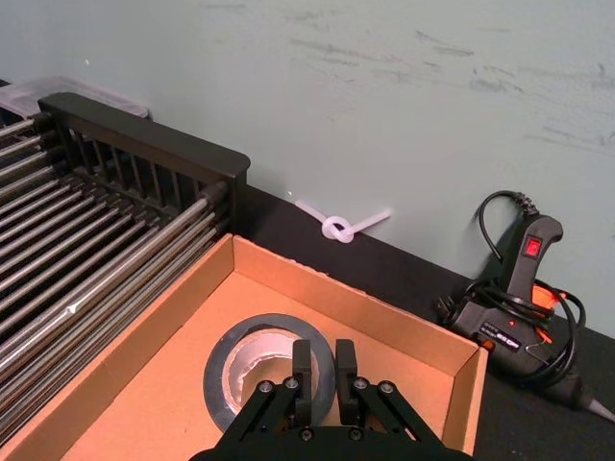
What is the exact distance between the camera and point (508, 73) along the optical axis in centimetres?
23.4

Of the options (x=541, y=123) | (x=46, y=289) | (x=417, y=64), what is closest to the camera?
(x=541, y=123)

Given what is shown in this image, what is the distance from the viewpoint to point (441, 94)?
0.261 m

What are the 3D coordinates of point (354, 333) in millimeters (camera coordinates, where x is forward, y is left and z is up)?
(285, -33, -74)

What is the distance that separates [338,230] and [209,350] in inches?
6.32

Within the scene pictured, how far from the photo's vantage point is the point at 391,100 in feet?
0.929

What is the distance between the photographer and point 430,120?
27.6 cm

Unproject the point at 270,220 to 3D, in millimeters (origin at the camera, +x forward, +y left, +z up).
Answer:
(378, 39, 16)

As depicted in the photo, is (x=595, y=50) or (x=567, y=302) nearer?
(x=595, y=50)

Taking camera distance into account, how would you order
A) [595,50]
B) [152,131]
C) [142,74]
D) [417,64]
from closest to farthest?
[595,50] → [417,64] → [152,131] → [142,74]

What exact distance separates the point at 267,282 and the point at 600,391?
0.832ft

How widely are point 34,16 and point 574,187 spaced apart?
0.599 meters

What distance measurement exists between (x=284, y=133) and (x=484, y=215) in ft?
0.621

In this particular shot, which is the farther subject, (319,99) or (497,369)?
(319,99)

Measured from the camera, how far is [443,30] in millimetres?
240

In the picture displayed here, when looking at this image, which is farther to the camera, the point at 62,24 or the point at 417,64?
the point at 62,24

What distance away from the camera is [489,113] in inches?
9.92

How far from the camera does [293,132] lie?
348 millimetres

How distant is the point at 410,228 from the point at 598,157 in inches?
5.69

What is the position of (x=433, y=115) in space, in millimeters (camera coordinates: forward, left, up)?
(272, -90, 87)

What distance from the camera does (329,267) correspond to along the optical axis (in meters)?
0.335

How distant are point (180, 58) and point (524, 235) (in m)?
0.345

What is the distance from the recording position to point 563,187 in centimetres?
25.3
